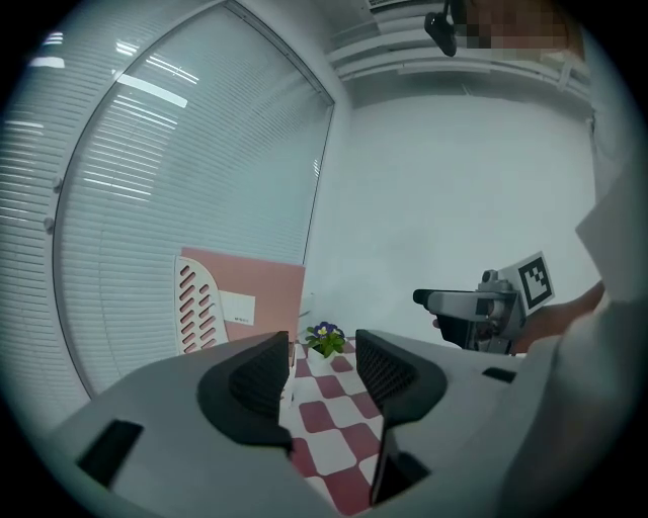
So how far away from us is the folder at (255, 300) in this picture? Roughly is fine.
about 249mm

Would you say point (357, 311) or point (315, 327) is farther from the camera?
point (357, 311)

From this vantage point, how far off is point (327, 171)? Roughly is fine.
about 980mm

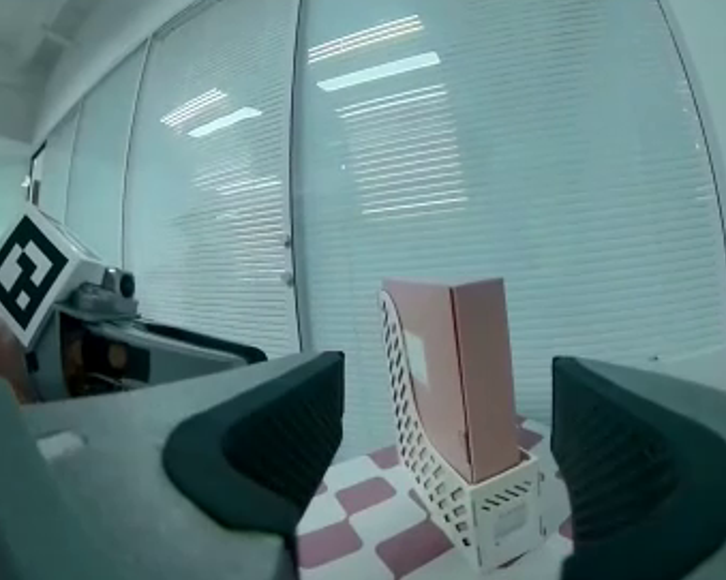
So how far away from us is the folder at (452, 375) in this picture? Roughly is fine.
about 308mm

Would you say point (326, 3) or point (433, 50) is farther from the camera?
point (326, 3)

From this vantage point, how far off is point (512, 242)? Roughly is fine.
about 659mm

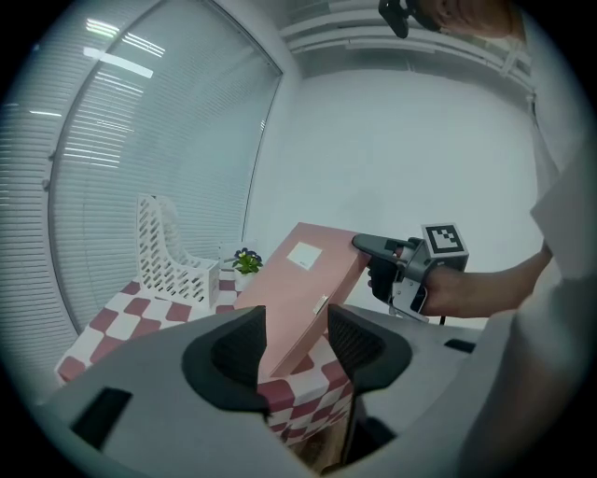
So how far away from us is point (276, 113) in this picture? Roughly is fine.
about 931mm

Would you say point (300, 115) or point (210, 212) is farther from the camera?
point (300, 115)

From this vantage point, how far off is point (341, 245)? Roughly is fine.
about 268mm

